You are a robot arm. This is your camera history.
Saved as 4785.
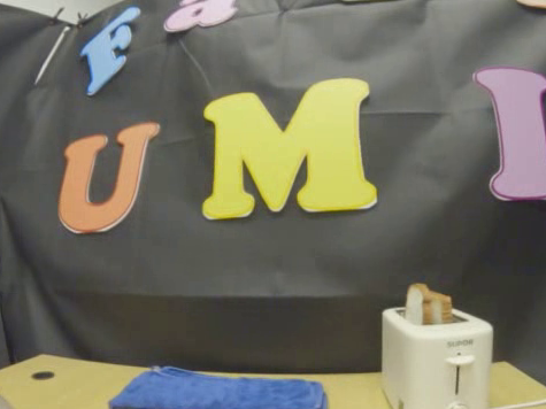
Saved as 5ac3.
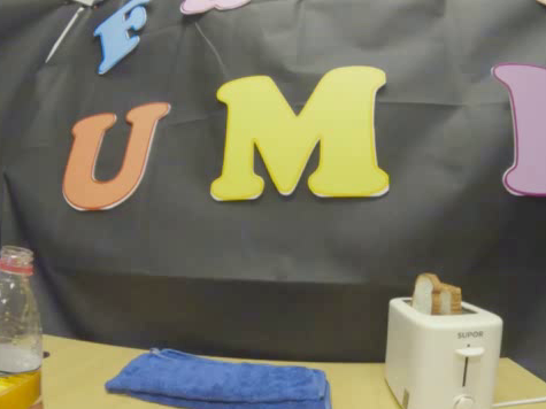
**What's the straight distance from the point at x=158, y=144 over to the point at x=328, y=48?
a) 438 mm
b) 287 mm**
a

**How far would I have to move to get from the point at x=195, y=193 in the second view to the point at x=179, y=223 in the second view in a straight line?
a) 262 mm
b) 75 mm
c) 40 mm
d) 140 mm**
b

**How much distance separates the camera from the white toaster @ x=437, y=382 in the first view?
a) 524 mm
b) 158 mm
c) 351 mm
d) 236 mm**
c

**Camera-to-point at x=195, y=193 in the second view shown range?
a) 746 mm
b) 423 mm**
a

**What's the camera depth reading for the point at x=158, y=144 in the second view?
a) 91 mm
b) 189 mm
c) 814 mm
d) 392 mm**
c

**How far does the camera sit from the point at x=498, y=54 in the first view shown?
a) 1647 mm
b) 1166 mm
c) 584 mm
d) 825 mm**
c

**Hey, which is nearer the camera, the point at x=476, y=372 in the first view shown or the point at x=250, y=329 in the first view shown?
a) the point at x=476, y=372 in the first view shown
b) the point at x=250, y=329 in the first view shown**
a

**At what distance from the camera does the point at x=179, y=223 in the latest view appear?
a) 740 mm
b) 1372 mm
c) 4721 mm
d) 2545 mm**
a

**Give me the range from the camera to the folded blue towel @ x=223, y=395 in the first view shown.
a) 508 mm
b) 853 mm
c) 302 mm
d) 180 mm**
a

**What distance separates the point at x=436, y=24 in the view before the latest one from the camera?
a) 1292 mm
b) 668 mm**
b

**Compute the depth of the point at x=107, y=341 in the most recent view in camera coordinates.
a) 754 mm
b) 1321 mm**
a

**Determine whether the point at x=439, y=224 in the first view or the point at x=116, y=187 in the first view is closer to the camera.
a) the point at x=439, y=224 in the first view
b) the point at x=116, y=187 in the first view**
a

